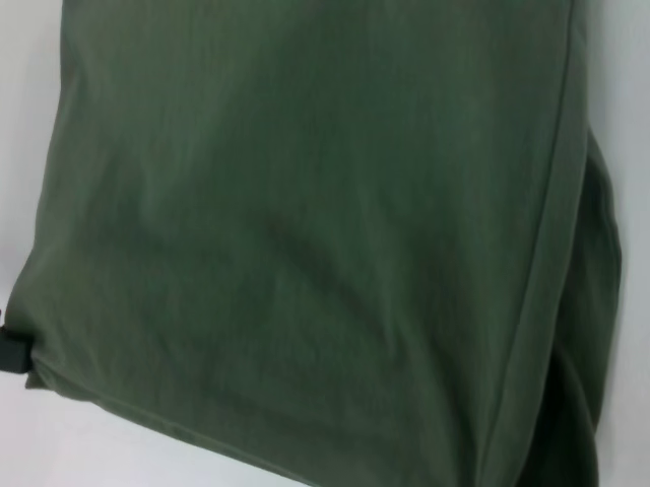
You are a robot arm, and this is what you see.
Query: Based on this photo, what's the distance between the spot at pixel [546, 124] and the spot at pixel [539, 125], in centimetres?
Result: Looks like 0.2 centimetres.
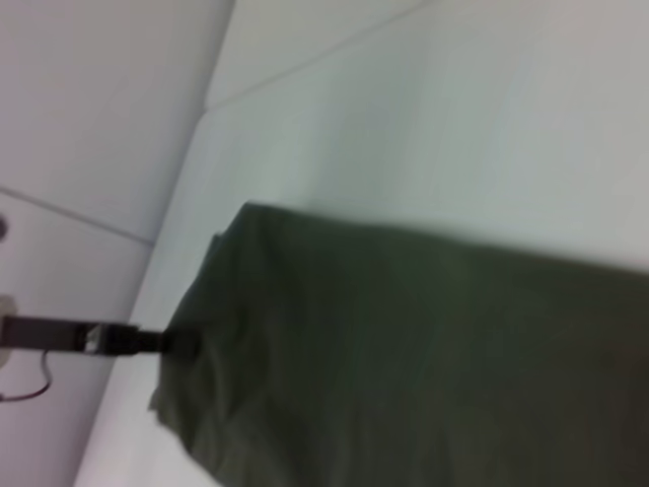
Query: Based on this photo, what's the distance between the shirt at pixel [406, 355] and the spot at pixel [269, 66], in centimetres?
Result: Looks like 49.7 centimetres.
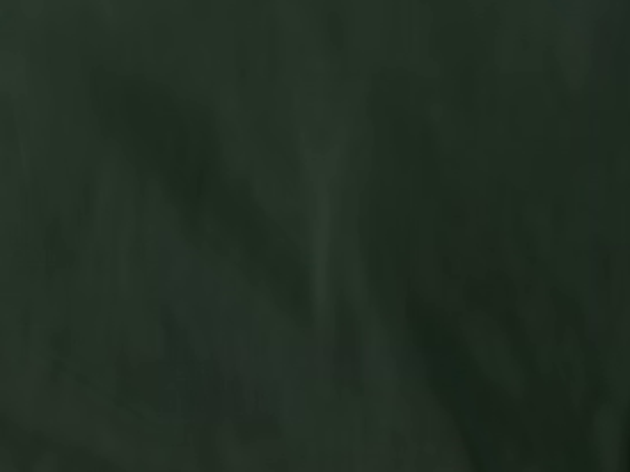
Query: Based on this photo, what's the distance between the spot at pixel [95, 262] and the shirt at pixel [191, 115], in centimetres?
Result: Looks like 3.3 centimetres.
